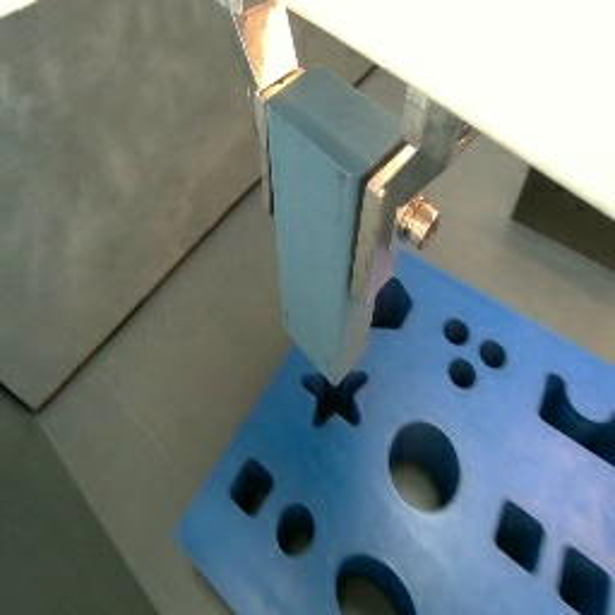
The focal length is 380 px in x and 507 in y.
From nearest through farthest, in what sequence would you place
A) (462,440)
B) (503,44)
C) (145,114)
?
(503,44)
(462,440)
(145,114)

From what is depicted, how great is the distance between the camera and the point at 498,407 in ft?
0.799

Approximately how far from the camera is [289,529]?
24.1 cm

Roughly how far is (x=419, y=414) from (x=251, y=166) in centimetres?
29.2

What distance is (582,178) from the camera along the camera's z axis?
0.211ft

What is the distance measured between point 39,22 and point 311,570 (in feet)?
1.299

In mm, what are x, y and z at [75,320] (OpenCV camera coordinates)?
(-199, 7, 331)

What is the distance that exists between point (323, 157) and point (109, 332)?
11.97 inches

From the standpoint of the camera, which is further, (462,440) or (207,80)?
(207,80)

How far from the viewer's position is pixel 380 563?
0.208m

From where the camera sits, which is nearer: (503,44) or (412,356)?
(503,44)

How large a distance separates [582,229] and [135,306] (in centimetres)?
43.2

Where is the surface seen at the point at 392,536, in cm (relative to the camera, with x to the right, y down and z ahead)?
(5.2, 9.6, 21.0)

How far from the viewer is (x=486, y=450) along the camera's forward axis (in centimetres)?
23.1

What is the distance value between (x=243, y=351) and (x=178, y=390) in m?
0.060

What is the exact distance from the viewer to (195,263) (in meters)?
0.392

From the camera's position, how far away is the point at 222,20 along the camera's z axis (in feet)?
1.380

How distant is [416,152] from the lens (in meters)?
0.102

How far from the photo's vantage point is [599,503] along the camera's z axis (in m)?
0.213

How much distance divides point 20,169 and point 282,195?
29.6 cm

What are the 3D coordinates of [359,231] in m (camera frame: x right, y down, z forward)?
(0.018, -0.018, 0.118)

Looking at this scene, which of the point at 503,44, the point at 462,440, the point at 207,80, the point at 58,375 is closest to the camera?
the point at 503,44

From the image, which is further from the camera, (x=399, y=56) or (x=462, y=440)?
(x=462, y=440)
